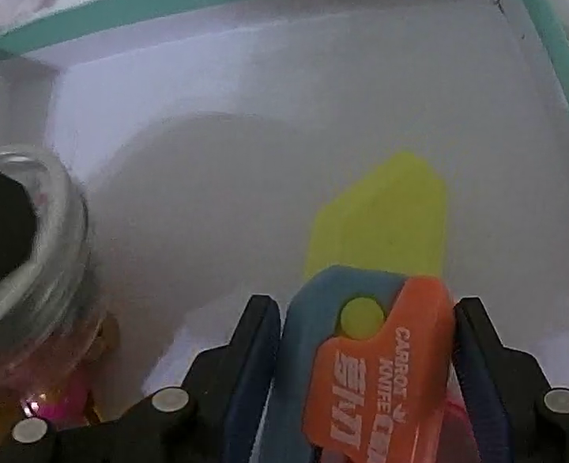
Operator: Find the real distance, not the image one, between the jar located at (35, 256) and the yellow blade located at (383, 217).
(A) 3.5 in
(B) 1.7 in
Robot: (A)
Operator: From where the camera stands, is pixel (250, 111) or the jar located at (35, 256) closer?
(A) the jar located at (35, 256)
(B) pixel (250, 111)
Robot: (A)
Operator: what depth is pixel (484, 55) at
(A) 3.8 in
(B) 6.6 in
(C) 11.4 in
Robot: (B)
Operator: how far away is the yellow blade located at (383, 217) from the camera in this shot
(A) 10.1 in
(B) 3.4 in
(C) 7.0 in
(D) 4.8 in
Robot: (D)
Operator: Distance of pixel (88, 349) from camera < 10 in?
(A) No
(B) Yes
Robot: (B)
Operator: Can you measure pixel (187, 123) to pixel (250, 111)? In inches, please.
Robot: 0.9 in.
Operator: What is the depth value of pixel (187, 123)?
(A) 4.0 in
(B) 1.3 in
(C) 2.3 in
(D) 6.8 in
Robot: (D)
